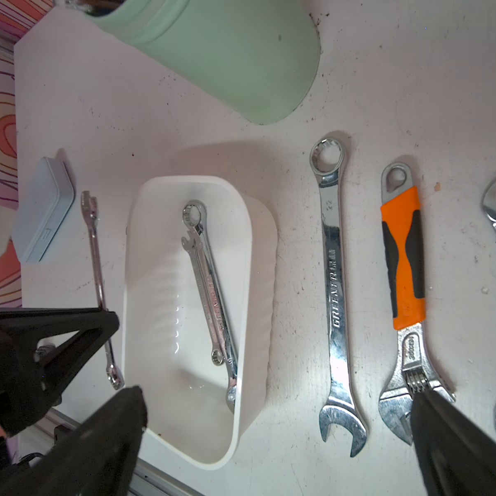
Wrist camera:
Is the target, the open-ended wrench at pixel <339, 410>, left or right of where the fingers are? right
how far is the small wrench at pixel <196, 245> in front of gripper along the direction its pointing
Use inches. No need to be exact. 9 in
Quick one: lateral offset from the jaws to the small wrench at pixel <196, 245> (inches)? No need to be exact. left by 4 in
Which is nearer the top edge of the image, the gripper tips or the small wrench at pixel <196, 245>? the small wrench at pixel <196, 245>
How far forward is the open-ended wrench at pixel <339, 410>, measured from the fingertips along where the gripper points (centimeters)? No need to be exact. 10 cm
